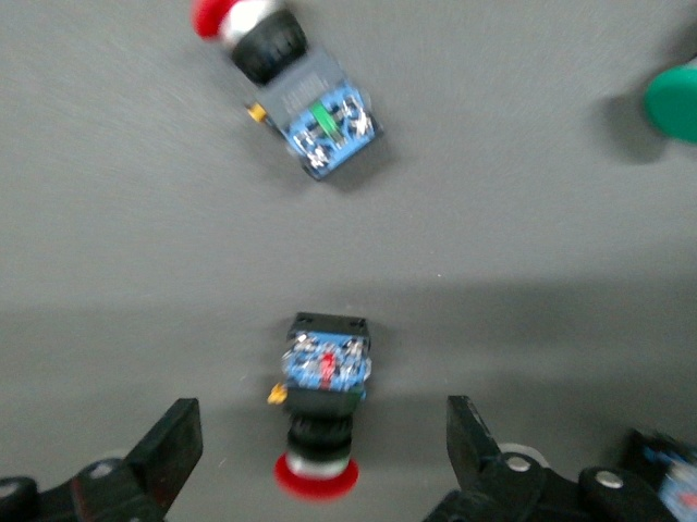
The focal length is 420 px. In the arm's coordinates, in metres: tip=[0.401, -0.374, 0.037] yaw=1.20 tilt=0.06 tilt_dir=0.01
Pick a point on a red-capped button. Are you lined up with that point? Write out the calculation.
Red-capped button: pixel (318, 419)
Spot straight below the gripper: (326, 405)
Offset right in the image ≈ -0.005 m
Offset up in the image ≈ -0.007 m
Image right, in the arm's axes = (cos(yaw), sin(yaw)) = (cos(1.20), sin(1.20)) = (0.362, 0.932)
Image up, in the arm's axes = (-sin(yaw), cos(yaw)) = (-0.932, 0.362)
Move = offset right × image right + offset up × image up = -0.005 × (0.362, 0.932) + (-0.007) × (-0.932, 0.362) = (0.005, -0.007) m
New position = tip + move = (0.401, -0.374) + (0.005, -0.007) = (0.406, -0.381) m
Length of the move = √(0.005² + (-0.007)²) = 0.009 m
Lined up (within 0.02 m)? 0.009 < 0.02, so yes
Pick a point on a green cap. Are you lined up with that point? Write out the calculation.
Green cap: pixel (675, 98)
Spot straight below the gripper: (326, 405)
Offset right in the image ≈ 0.145 m
Offset up in the image ≈ 0.125 m
Image right, in the arm's axes = (cos(yaw), sin(yaw)) = (cos(1.20), sin(1.20)) = (0.362, 0.932)
Image up, in the arm's axes = (-sin(yaw), cos(yaw)) = (-0.932, 0.362)
Move = offset right × image right + offset up × image up = 0.145 × (0.362, 0.932) + 0.125 × (-0.932, 0.362) = (-0.064, 0.180) m
New position = tip + move = (0.401, -0.374) + (-0.064, 0.180) = (0.337, -0.194) m
Length of the move = √((-0.064)² + 0.180²) = 0.191 m
Lined up (within 0.02 m)? 0.191 ≥ 0.02, so no
